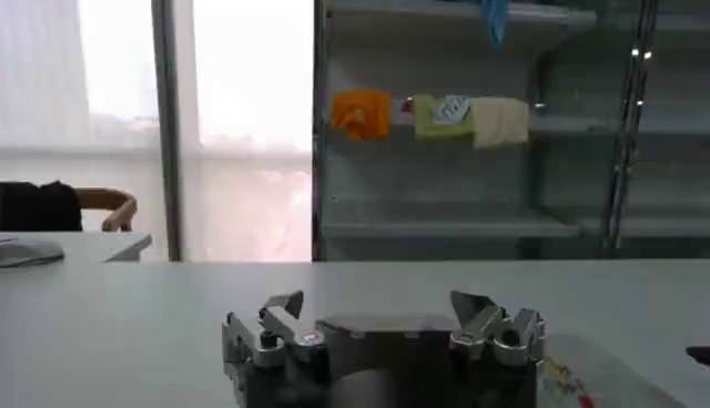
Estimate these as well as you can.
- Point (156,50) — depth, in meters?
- Depth: 1.644 meters.
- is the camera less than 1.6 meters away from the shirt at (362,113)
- Yes
